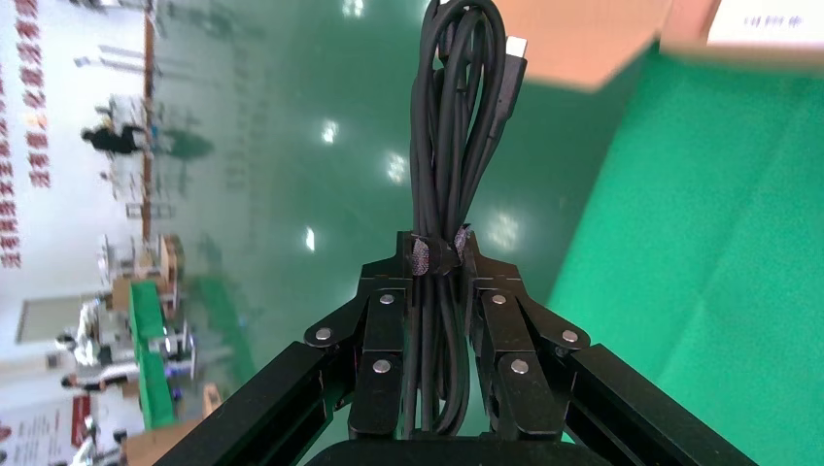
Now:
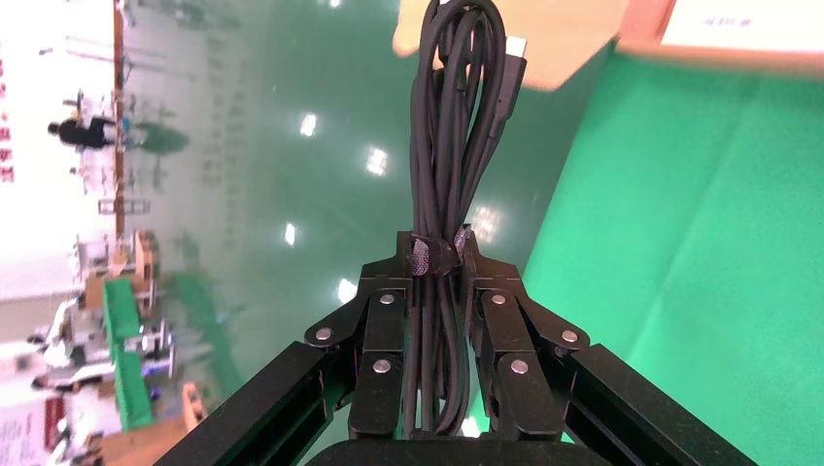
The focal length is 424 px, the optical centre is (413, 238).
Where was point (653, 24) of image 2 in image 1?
[696, 25]
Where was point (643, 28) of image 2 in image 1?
[686, 29]
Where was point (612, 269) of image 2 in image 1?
[650, 274]
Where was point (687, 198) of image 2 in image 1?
[731, 201]
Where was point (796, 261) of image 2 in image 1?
out of view
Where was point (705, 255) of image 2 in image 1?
[751, 260]
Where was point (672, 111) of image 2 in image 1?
[716, 112]
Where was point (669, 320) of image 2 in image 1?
[712, 327]
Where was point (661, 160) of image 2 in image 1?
[703, 162]
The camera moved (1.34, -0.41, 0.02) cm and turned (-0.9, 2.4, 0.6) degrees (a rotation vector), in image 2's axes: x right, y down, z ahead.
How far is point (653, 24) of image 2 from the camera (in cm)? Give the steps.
Match in image 1: (696, 25)
Lens distortion: small
With the camera's turn undone = (696, 25) rotated by (0.9, -2.4, -0.6) degrees = (671, 20)
Disparity in x = 671 - 653 = 18 px
Pixels from centre = 671 - 413 = 258 px
Depth = (focal length * move right - pixels from centre * move ahead) / disparity = (424 * 1.34 - 258 * 0.02) / 18 = (568.16 - 5.16) / 18 = 563 / 18 = 31.3 cm
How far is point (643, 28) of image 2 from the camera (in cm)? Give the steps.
Match in image 1: (686, 29)
Lens distortion: small
With the camera's turn undone = (686, 29) rotated by (0.9, -2.4, -0.6) degrees = (661, 23)
Disparity in x = 661 - 643 = 18 px
Pixels from centre = 661 - 413 = 248 px
Depth = (focal length * move right - pixels from centre * move ahead) / disparity = (424 * 1.34 - 248 * 0.02) / 18 = (568.16 - 4.96) / 18 = 563.2 / 18 = 31.3 cm
